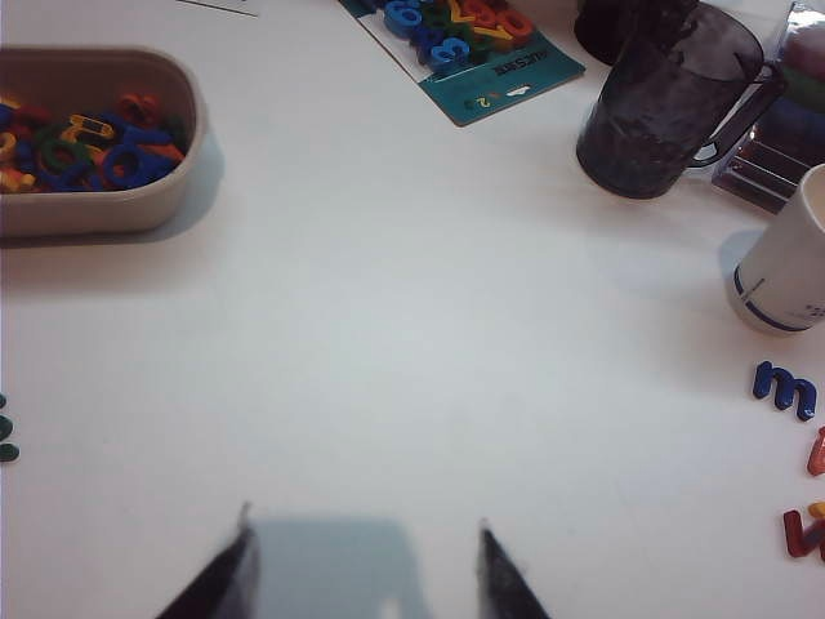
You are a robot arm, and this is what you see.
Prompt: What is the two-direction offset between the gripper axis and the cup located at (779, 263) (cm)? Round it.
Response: right: 20 / down: 7

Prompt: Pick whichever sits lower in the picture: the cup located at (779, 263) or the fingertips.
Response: the fingertips

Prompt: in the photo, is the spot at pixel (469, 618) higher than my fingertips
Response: no

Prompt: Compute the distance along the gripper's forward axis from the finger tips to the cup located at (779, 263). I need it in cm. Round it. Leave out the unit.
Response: 23

